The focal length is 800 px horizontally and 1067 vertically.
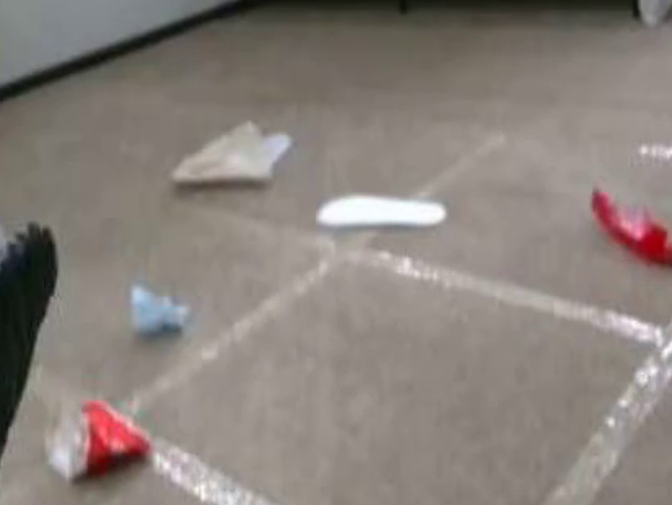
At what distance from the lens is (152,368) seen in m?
1.252

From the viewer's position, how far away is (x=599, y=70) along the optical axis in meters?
2.222

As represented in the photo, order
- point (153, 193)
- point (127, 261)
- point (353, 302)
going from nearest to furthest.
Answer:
1. point (353, 302)
2. point (127, 261)
3. point (153, 193)

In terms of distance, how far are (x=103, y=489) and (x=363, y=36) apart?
2.191 metres

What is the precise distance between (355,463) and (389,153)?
39.29 inches

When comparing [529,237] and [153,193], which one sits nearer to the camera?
[529,237]

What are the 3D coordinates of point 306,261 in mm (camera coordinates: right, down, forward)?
(-55, 12, 1491)

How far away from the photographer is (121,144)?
2294 mm

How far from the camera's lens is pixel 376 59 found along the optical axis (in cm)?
269.3

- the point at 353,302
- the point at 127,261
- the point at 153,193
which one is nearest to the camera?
the point at 353,302

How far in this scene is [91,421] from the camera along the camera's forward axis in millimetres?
1078

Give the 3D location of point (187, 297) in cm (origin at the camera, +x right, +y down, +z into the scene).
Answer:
(-26.9, 6.0, 143.5)

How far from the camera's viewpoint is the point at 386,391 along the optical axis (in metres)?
1.114

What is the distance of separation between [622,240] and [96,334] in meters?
0.911

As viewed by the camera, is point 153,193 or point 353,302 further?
point 153,193

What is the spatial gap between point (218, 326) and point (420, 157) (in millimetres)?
707

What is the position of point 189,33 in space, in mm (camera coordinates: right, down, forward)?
(-662, -744, 3576)

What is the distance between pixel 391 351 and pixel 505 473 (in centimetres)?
29.2

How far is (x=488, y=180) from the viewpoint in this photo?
1691mm

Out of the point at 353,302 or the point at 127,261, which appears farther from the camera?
the point at 127,261

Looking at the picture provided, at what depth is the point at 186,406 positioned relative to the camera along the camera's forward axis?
1153 millimetres

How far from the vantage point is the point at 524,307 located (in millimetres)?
1248

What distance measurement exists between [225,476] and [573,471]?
427 millimetres
